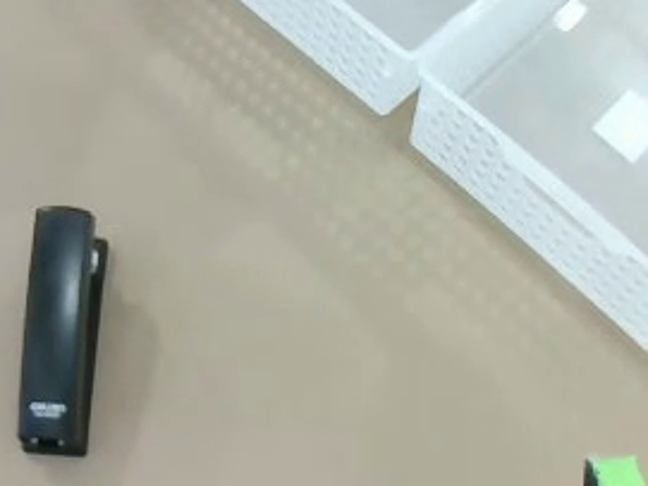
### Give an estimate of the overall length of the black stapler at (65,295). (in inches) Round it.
5 in

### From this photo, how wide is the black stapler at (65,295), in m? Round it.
0.04 m

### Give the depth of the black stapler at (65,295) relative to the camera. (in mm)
401 mm

